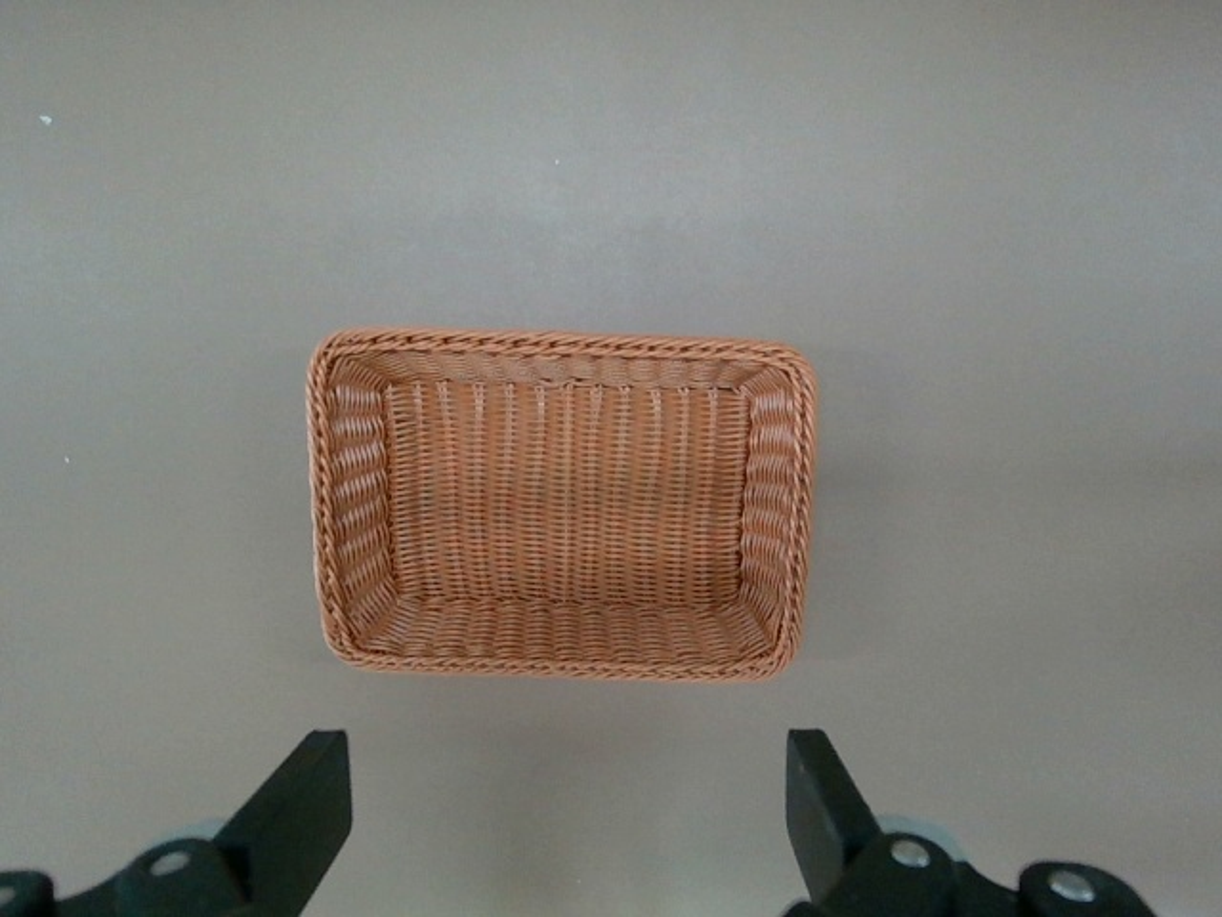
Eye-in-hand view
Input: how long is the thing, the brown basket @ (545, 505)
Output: The longest side of the brown basket @ (545, 505) is approximately 13.4 inches.
